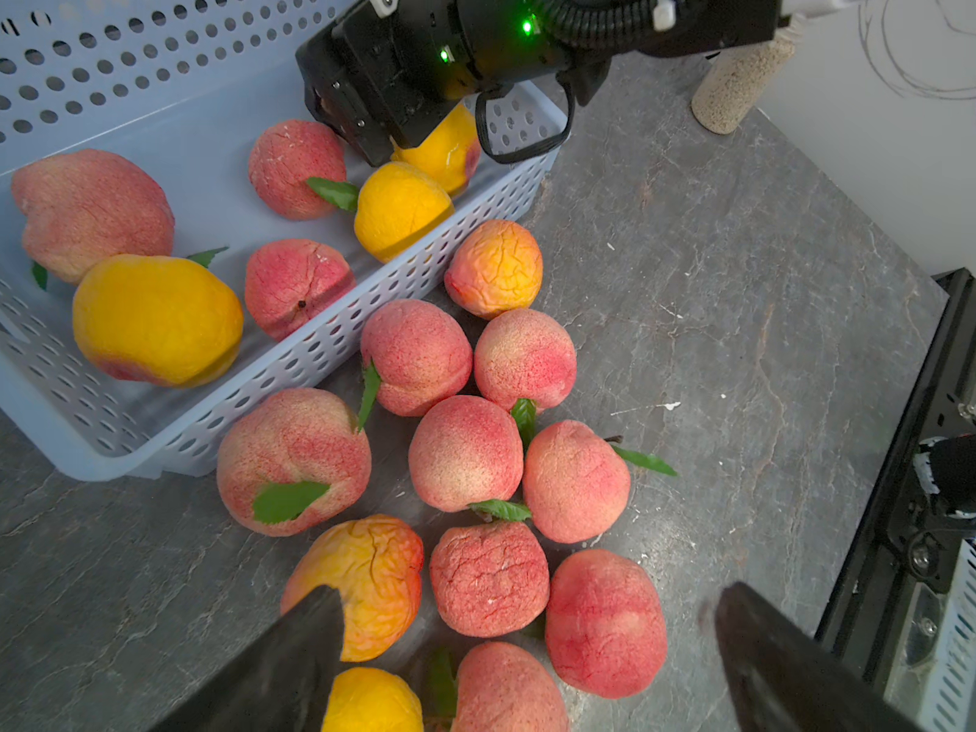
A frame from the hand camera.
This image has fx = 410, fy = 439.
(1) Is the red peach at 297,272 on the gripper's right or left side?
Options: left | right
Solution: left
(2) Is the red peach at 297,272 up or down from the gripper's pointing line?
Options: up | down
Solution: up
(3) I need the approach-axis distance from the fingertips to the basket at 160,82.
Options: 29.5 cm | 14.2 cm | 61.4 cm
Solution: 29.5 cm
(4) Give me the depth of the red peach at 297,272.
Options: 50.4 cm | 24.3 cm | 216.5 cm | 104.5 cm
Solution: 24.3 cm
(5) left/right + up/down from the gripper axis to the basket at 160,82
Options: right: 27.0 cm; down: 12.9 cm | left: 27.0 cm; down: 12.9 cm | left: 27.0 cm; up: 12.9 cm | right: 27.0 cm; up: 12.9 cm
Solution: left: 27.0 cm; up: 12.9 cm
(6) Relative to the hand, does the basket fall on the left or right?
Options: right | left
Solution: left
